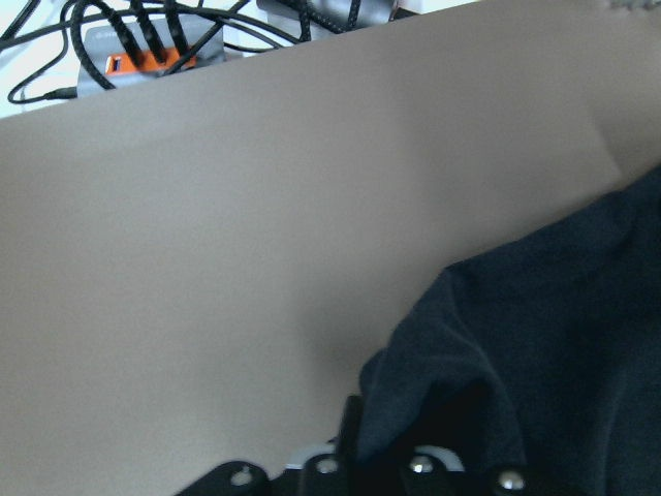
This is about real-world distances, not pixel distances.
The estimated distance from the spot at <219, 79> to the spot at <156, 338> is 5.4 in.
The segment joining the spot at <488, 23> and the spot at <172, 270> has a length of 8.2 in.
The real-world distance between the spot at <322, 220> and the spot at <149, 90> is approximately 4.6 in.
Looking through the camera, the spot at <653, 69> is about 9.8 in away.
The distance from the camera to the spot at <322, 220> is 9.1 in.
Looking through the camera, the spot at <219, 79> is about 9.9 in away.
